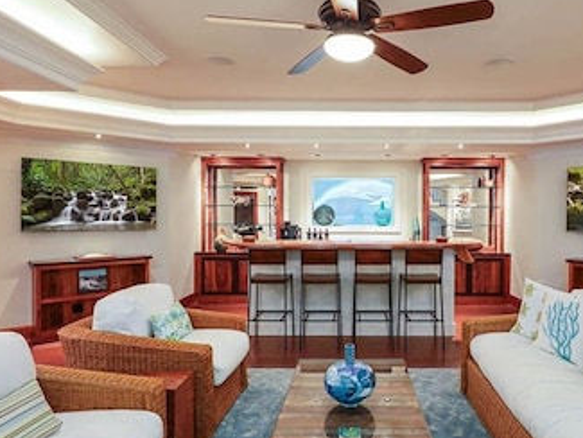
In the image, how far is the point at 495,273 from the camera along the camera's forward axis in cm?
665

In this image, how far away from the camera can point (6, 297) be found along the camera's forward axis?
544 cm

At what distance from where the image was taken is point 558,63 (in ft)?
12.1

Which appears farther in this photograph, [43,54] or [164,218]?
[164,218]

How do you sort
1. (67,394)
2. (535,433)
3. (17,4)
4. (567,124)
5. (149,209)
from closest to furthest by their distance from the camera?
(535,433) → (67,394) → (17,4) → (567,124) → (149,209)

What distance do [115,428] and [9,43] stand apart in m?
2.27

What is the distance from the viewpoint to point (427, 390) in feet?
11.5

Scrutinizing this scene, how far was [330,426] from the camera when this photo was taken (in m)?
2.15

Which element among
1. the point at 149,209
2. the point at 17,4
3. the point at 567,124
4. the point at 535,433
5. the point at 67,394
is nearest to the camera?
the point at 535,433

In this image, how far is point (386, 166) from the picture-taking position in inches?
289

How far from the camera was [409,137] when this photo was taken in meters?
5.31

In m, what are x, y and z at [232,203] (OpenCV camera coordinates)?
(-0.88, -0.25, 7.57)

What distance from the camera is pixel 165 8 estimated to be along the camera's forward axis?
308 cm

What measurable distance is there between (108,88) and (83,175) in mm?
1205

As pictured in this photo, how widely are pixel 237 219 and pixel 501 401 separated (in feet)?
18.2

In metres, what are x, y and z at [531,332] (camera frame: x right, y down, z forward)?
(1.72, 0.81, 3.08)

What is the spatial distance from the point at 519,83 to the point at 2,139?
17.8ft

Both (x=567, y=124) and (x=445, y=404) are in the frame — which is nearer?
(x=445, y=404)

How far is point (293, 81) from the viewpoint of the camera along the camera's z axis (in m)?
4.57

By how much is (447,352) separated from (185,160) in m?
4.38

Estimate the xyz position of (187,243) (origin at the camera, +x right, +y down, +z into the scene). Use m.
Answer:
(-1.44, 0.35, 6.93)

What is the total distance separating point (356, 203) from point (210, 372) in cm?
499

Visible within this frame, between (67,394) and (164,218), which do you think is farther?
(164,218)
